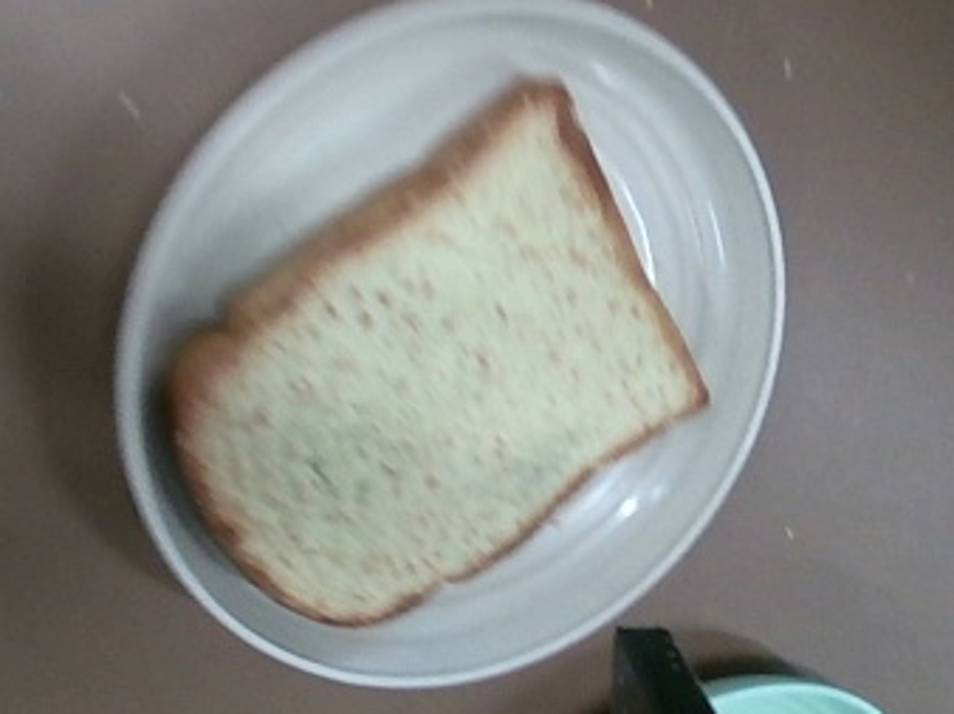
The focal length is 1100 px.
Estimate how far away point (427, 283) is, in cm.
28.6
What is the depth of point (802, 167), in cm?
35.2
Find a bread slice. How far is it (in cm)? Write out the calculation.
Position in the image: (388, 413)
Edges: (217, 540), (625, 232)
Size in the image = sqrt((625 - 217)^2 + (540 - 232)^2) = 511 px
Real size ≈ 13.9 cm
Distance from the camera = focal length * real size / size in the image = 1100 * 13.9 / 511 = 29.9 cm
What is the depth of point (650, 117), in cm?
31.0
